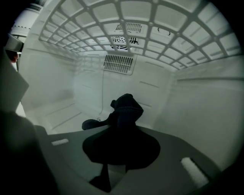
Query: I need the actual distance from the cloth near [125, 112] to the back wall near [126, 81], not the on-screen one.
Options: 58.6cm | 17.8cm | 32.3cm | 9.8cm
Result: 9.8cm
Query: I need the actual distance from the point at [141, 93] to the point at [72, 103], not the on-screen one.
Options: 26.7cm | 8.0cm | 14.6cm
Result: 26.7cm
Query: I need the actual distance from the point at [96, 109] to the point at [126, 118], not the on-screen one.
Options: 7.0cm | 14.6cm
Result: 14.6cm
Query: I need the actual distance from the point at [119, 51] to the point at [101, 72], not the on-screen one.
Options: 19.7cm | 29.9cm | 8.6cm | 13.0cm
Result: 8.6cm
